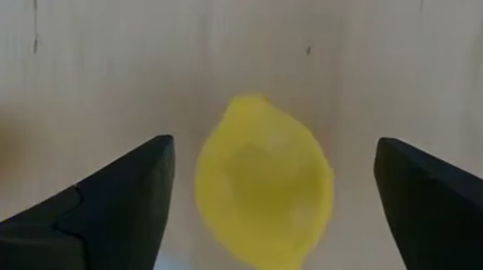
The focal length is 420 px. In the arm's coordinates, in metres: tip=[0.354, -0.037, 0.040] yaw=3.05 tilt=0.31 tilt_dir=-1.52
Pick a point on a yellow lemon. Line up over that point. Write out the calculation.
Yellow lemon: pixel (263, 171)
Where the gripper would land: (272, 156)
Gap right in the image: about -0.003 m
Gap up in the image: about -0.004 m
Image right, in the arm's axes = (cos(yaw), sin(yaw)) = (cos(3.05), sin(3.05)) = (-0.996, 0.091)
Image up, in the arm's axes = (-sin(yaw), cos(yaw)) = (-0.091, -0.996)
Move = gap right * image right + gap up * image up = -0.003 * (-0.996, 0.091) + (-0.004) * (-0.091, -0.996) = (0.003, 0.004) m
Goal = tip + move = (0.354, -0.037) + (0.003, 0.004) = (0.357, -0.033) m
Length of the move = sqrt(0.003^2 + 0.004^2) = 0.005 m
Lined up to begin with (within 0.02 m)? 0.005 < 0.02, so yes
